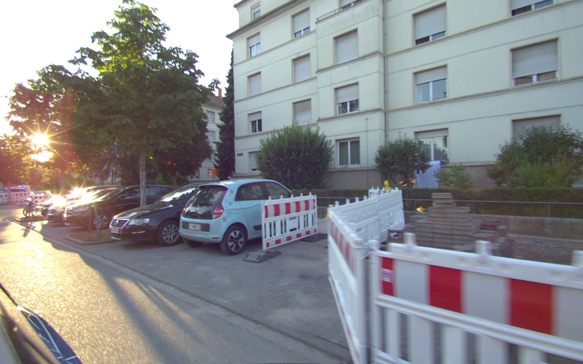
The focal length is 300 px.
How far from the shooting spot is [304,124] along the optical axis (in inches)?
818

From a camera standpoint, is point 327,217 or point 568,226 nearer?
point 327,217

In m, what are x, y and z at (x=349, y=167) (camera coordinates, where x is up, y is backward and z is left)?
(0.74, -17.72, -3.69)

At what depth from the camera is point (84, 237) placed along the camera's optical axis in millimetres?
8742

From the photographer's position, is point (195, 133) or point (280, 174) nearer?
point (195, 133)

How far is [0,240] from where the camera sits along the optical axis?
9.25 metres

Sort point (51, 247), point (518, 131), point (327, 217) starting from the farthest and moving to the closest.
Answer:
point (518, 131) → point (51, 247) → point (327, 217)

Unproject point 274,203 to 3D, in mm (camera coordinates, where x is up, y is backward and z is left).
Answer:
(-450, -6336, 271)

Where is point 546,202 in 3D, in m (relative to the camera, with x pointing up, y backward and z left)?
(-0.49, -7.21, -6.18)

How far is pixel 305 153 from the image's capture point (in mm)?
15604

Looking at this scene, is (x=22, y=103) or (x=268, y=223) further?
(x=22, y=103)

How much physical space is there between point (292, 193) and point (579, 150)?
30.9 feet

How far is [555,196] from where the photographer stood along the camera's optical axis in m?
7.34

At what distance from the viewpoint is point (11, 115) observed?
49.2ft

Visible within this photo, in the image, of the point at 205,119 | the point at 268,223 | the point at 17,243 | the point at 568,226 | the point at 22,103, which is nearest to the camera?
the point at 268,223

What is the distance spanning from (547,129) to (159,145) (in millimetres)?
12788

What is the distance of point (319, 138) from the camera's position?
1624 cm

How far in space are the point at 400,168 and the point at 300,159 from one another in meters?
4.61

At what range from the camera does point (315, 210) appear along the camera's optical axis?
767 centimetres

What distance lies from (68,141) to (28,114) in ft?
10.3

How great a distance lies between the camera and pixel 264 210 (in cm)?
634

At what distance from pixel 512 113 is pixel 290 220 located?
12.0 m

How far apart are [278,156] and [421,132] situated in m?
7.51
